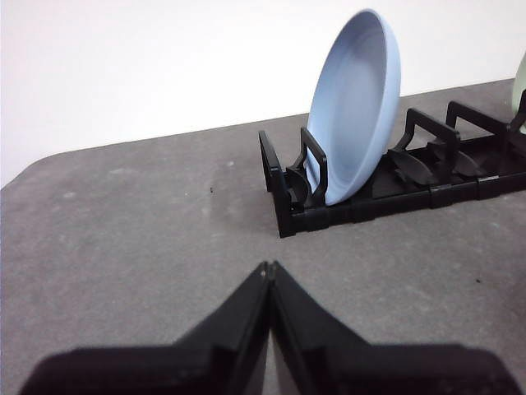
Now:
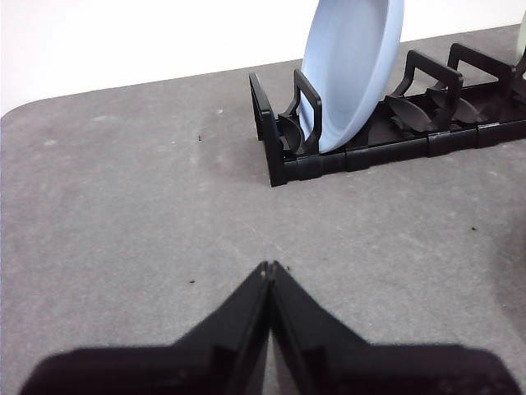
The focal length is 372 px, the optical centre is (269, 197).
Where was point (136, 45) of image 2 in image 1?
[152, 103]
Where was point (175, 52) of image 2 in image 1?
[189, 108]
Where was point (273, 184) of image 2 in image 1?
[281, 235]
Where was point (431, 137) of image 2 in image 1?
[433, 190]
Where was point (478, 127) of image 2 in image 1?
[478, 180]
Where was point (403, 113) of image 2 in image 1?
[406, 166]
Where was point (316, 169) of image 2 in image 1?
[323, 220]
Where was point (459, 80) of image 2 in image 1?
[457, 137]
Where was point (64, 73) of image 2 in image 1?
[85, 129]
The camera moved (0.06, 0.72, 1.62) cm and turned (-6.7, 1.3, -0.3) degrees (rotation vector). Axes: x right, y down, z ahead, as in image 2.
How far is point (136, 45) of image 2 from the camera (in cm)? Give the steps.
Match in image 1: (152, 103)
Lens distortion: small
With the camera's turn undone = (152, 103) rotated by (6.7, -1.3, 0.3) degrees = (139, 53)
Parallax in y = 53 - 45 = 8 px, too small to triangulate
Estimated depth ≈ 67.5 cm
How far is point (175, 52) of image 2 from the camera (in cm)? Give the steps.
Match in image 1: (189, 108)
Lens distortion: small
With the camera's turn undone = (189, 108) rotated by (6.7, -1.3, 0.3) degrees = (178, 59)
Parallax in y = 59 - 52 = 7 px, too small to triangulate
Estimated depth ≈ 69.2 cm
